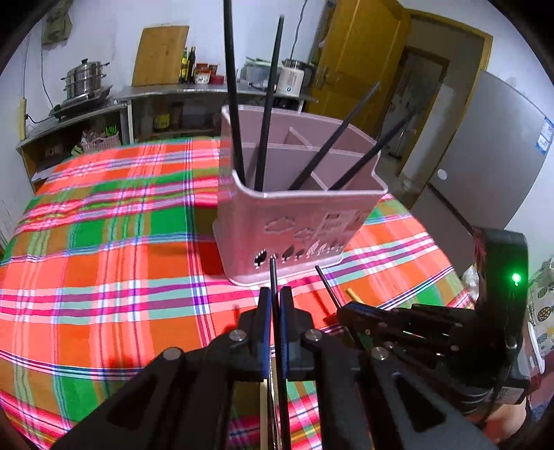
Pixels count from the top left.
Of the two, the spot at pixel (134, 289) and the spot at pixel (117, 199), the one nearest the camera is the spot at pixel (134, 289).
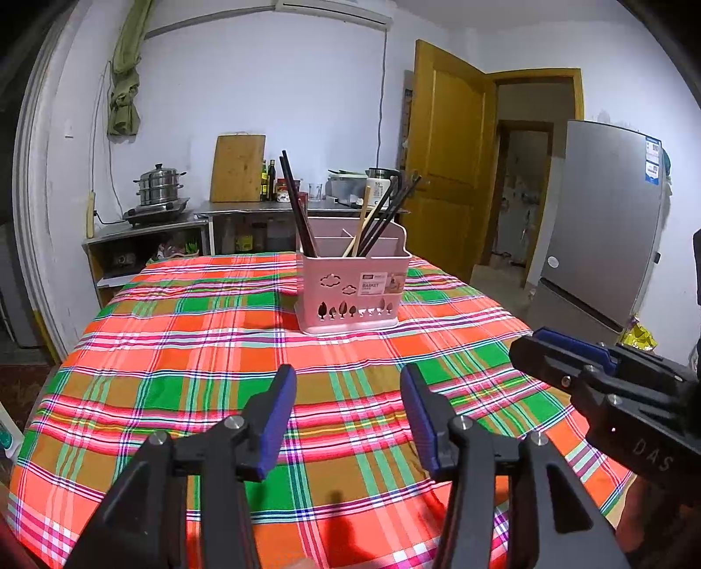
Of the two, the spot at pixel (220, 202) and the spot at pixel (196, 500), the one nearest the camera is the spot at pixel (196, 500).
